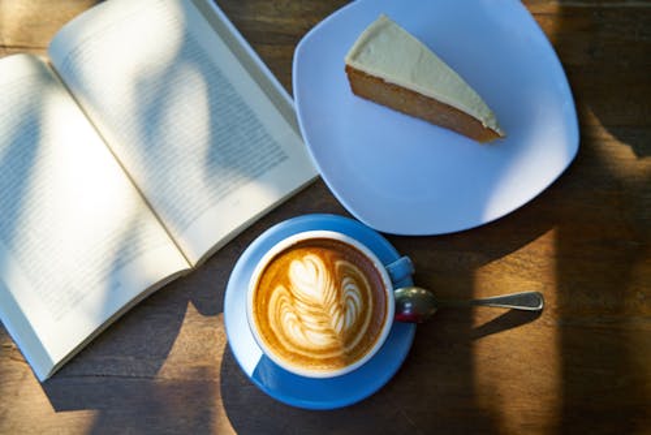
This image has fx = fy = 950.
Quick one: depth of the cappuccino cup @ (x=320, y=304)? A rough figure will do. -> ~663 mm
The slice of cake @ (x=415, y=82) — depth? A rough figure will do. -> ~705 mm
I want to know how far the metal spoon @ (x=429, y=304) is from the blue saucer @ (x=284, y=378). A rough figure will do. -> ~117 mm
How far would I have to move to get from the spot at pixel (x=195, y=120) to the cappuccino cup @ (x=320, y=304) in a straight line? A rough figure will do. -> ~179 mm
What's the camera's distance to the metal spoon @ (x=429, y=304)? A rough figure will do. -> ~678 mm
